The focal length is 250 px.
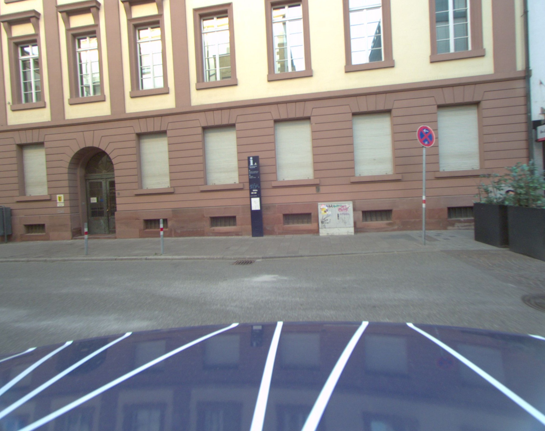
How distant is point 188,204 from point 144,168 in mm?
2400

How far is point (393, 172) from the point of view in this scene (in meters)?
8.31

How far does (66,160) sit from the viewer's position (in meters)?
10.2

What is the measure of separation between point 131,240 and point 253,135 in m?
6.16

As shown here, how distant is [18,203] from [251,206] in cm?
992

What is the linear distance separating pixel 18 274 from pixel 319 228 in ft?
27.5

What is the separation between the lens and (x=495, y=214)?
5663 millimetres

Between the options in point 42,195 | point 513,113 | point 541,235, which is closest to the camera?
point 541,235

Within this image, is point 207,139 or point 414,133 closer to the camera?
point 414,133

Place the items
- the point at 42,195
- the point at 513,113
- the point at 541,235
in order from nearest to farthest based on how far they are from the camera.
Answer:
the point at 541,235, the point at 513,113, the point at 42,195

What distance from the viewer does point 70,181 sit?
34.4 ft

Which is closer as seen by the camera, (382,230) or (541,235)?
(541,235)

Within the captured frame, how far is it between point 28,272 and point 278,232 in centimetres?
701

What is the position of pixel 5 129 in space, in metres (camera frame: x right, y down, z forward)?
(-10.91, -3.56, 10.47)

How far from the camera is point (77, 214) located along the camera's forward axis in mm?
10797

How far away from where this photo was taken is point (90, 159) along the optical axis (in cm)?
1074

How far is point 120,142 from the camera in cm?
973

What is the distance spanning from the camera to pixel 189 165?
9.30 m

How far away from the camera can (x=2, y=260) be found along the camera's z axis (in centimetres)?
855

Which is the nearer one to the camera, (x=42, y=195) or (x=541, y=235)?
(x=541, y=235)

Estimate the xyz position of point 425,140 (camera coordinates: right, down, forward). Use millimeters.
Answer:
(3982, -1952, 6283)

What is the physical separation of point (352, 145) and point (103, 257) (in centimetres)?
865

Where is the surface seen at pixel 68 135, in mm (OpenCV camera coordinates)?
(-8081, -3205, 10060)
